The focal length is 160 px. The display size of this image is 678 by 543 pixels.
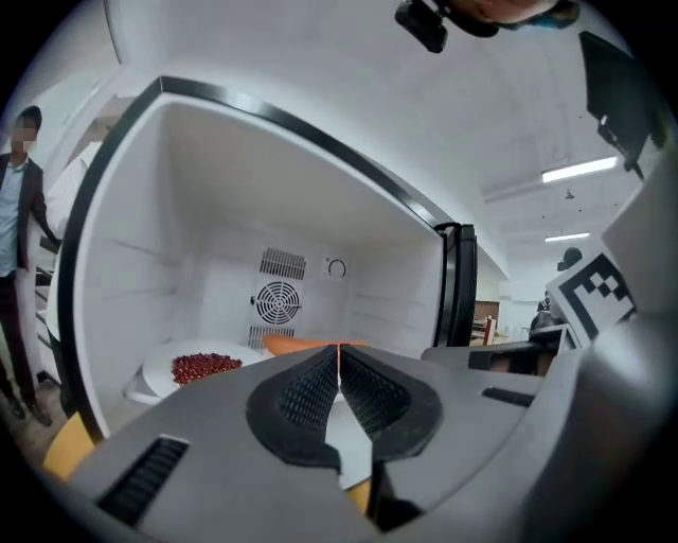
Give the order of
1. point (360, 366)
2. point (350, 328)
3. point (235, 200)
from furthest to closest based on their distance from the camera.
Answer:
point (350, 328) > point (235, 200) > point (360, 366)

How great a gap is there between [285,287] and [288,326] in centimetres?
7.7

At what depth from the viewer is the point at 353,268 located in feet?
1.240

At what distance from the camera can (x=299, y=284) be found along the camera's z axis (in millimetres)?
312

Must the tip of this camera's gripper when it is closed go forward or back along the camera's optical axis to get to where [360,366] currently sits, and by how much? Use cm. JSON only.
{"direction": "back", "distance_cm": 2.5}

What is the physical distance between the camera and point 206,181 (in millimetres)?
134

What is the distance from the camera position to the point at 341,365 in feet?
0.335

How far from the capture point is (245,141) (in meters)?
0.095

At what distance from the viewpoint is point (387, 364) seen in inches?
2.96

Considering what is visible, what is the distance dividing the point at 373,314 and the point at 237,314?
254mm

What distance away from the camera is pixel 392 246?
0.280m

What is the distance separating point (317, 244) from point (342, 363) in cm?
26.3

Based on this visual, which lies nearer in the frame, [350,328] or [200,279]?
[200,279]

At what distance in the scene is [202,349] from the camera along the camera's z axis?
166 mm

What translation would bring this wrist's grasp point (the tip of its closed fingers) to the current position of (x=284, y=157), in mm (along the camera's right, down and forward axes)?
(-51, -145, 4)

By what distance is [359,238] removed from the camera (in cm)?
27.5

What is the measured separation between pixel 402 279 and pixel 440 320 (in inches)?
3.70

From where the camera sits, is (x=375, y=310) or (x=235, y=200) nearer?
(x=235, y=200)

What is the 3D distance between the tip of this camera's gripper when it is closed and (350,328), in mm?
259

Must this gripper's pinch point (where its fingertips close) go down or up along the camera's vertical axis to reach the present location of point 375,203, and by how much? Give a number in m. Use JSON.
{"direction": "up", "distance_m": 0.125}

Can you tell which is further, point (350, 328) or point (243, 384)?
point (350, 328)

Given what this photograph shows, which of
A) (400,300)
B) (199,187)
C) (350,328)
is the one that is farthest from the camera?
(350,328)

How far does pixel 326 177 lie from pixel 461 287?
23.5 cm

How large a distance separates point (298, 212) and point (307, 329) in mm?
231

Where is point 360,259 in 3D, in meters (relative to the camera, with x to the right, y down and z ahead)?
(0.056, -0.021, 0.368)

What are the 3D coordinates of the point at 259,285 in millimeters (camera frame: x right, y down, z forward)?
(-139, 32, 270)

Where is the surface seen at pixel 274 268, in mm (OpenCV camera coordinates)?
(-115, 1, 288)
